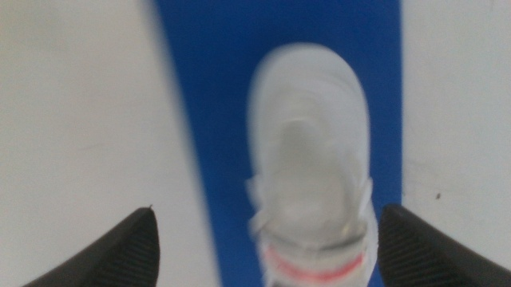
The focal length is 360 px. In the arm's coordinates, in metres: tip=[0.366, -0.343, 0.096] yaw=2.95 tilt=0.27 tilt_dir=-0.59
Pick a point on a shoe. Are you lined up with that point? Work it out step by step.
Shoe: pixel (310, 198)
Spot straight below the gripper: (300, 158)
Offset right in the image ≈ 0.005 m
Offset up in the image ≈ -0.024 m
Image right, in the arm's axes = (cos(yaw), sin(yaw)) = (cos(2.95), sin(2.95)) = (-0.982, 0.190)
Image up, in the arm's axes = (-sin(yaw), cos(yaw)) = (-0.190, -0.982)
Move = offset right × image right + offset up × image up = 0.005 × (-0.982, 0.190) + (-0.024) × (-0.190, -0.982) = (0.000, 0.025) m
Target = tip + move = (0.366, -0.343) + (0.000, 0.025) = (0.366, -0.318) m
Distance to move = √(0.000² + 0.025²) = 0.025 m
Lined up (within 0.02 m)? 0.025 ≥ 0.02, so no
